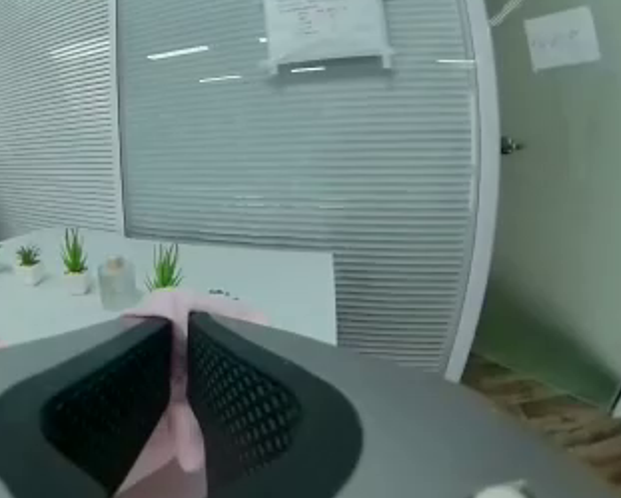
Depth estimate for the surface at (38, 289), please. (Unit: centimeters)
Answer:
Somewhere near 46.5 centimeters.
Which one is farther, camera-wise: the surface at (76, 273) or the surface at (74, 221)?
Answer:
The surface at (74, 221) lies farther out.
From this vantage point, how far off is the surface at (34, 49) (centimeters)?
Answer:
About 67.2 centimeters.
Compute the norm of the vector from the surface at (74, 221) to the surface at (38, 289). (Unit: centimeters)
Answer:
Best guess: 58.7 centimeters.
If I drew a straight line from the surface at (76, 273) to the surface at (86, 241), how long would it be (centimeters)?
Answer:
About 41.0 centimeters.
